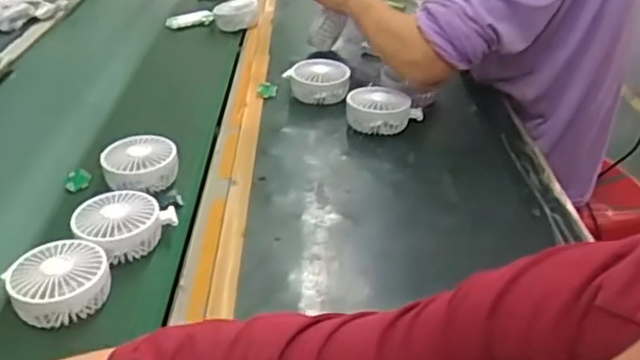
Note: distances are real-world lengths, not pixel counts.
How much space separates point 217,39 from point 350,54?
10.60 inches

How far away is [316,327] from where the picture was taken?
1.167 ft

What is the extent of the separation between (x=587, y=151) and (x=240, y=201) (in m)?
0.596

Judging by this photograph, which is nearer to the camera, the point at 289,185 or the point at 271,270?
the point at 271,270

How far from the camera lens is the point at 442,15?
31.17 inches

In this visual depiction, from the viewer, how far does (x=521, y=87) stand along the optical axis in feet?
3.182

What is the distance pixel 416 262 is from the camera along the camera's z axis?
652 mm

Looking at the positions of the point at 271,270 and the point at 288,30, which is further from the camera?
the point at 288,30

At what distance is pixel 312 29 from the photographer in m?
1.081

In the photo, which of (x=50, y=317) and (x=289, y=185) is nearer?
(x=50, y=317)

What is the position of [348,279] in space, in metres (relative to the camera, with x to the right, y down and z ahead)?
(0.028, 0.098, 0.621)

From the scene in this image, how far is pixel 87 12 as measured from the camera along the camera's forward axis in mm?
1344

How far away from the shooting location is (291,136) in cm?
84.8

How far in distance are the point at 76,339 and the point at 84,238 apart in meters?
0.097

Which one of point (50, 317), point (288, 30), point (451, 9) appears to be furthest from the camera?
point (288, 30)

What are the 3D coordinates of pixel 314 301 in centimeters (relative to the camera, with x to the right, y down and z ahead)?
(-0.5, 11.5, 59.6)

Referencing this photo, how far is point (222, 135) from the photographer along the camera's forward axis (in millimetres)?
860

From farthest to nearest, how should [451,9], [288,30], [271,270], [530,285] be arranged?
[288,30] → [451,9] → [271,270] → [530,285]

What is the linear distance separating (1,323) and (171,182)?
247 mm

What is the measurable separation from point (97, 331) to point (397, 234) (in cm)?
32.4

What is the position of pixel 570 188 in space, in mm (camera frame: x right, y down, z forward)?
(418, 14, 1050)

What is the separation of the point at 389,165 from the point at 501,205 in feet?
0.480

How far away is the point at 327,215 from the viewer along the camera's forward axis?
707 mm
